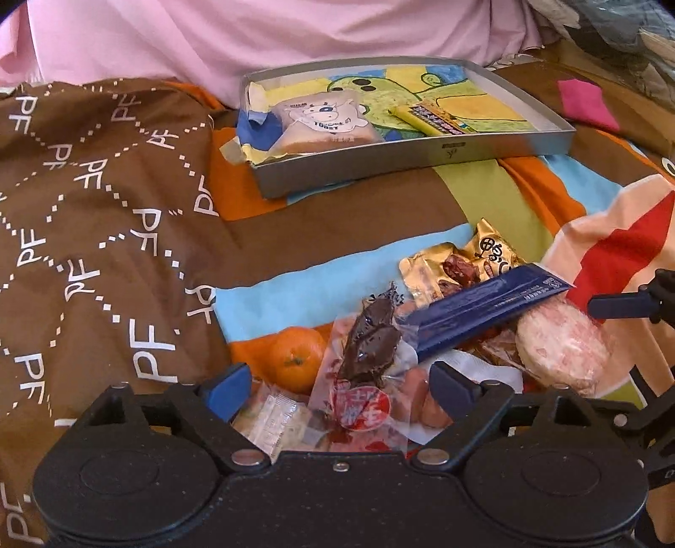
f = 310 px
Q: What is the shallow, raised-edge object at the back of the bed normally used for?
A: It is normally used for holding or carrying small items.
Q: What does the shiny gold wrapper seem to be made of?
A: It seems to be made of foil or shiny plastic film.
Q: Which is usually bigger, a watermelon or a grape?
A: A watermelon
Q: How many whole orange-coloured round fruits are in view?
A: There is one.
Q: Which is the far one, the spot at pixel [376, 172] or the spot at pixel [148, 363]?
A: The spot at pixel [376, 172]
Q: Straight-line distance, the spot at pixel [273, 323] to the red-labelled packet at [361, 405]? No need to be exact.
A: 8cm
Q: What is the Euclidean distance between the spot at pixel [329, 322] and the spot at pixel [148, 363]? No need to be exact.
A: 11cm
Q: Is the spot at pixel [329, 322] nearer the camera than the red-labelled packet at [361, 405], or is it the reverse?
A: The red-labelled packet at [361, 405]
